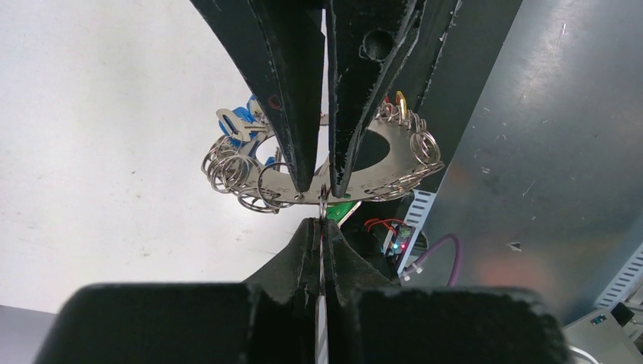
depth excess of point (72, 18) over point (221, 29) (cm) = 26.7
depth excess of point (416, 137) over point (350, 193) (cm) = 3.0
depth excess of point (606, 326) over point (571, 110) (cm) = 13.6
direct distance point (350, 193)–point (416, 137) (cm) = 5.9
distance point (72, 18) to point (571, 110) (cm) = 58.7
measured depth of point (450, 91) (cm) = 39.0
